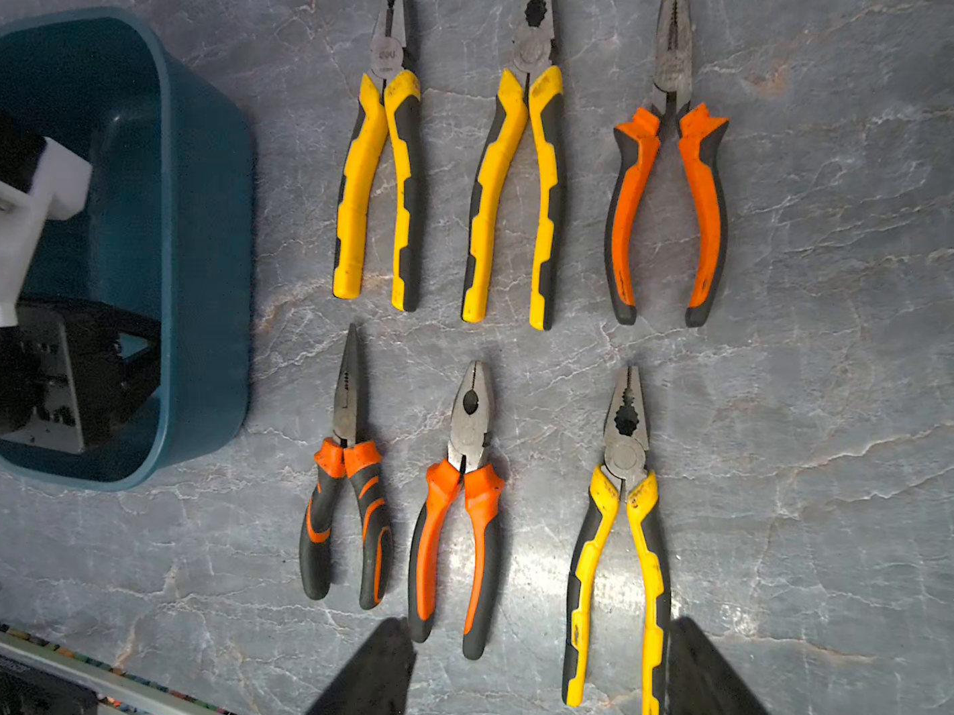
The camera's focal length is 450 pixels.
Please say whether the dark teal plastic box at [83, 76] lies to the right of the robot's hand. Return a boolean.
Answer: false
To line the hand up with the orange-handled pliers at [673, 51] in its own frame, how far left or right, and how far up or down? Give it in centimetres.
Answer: The gripper should go 6.5 cm to the right and 12.7 cm up.
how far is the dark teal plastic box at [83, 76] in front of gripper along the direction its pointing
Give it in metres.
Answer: Roughly 0.272 m.
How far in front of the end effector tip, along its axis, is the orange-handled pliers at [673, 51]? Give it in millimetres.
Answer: Around 197 mm to go.
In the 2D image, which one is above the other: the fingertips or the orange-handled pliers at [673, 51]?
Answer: In the 2D image, the orange-handled pliers at [673, 51] is above the fingertips.
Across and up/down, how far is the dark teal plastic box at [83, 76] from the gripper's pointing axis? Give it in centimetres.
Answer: To center the dark teal plastic box at [83, 76] on the tool axis, the gripper moves 28.7 cm to the left and 12.6 cm up.
